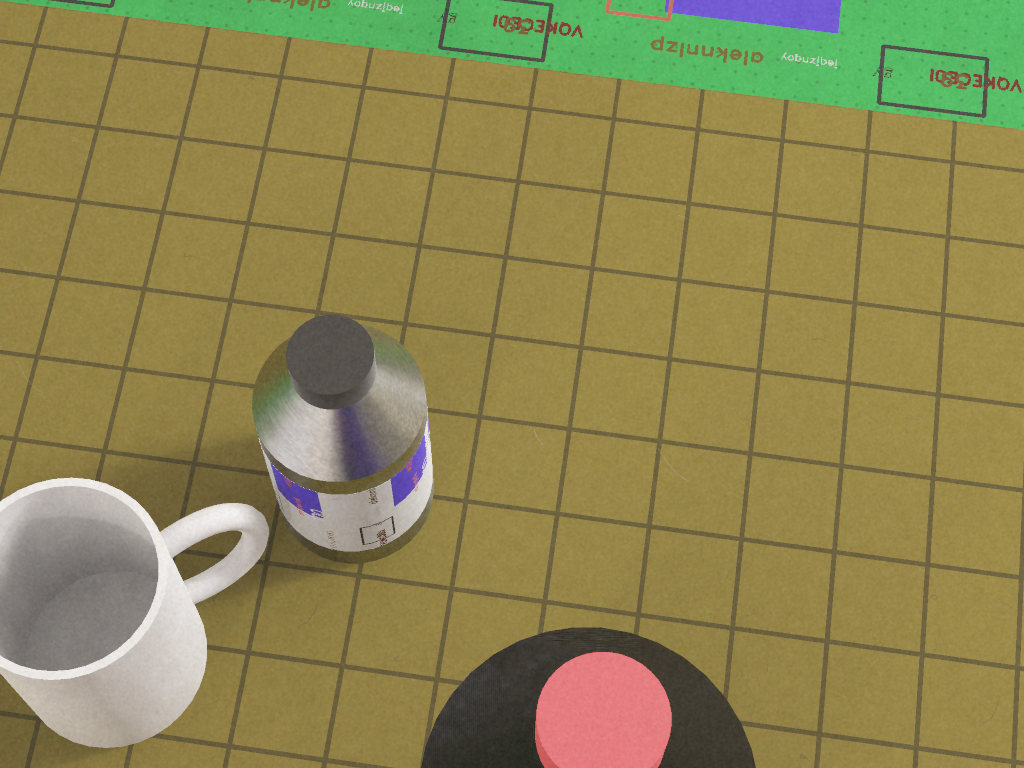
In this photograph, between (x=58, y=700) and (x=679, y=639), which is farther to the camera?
(x=679, y=639)

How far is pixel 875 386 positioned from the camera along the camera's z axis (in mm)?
805

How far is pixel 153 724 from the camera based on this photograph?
28.87 inches

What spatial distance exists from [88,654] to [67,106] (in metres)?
0.250

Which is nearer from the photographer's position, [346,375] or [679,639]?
[346,375]

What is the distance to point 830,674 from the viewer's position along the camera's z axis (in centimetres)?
75.6

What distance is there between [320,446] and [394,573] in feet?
0.347

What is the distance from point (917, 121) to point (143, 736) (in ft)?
1.373

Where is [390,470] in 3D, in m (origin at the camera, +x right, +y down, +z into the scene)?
(-0.043, 0.031, 0.697)

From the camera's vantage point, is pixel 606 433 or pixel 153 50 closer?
pixel 606 433

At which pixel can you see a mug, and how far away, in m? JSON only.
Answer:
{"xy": [100, 598], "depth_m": 0.762}

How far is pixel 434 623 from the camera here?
2.504 feet

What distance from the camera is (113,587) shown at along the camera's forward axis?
30.08 inches

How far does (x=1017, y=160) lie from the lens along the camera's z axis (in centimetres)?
84.8

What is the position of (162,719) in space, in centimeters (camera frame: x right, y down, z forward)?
(-13.1, 12.6, 73.5)

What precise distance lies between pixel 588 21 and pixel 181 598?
1.030 meters

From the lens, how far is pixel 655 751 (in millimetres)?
430

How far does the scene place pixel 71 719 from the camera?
70.4 centimetres
